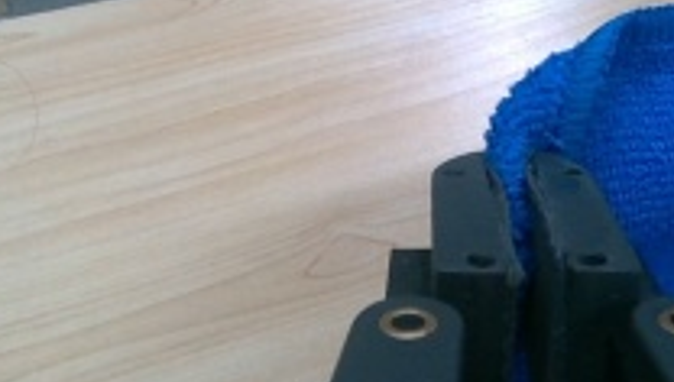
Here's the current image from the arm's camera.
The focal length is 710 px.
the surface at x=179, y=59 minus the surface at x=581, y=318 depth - 9.3 inches
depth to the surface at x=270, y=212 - 9.8 inches
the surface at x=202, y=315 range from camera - 8.8 inches
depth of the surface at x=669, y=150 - 4.5 inches
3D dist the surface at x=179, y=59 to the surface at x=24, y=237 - 4.0 inches
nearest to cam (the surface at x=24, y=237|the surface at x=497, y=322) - the surface at x=497, y=322
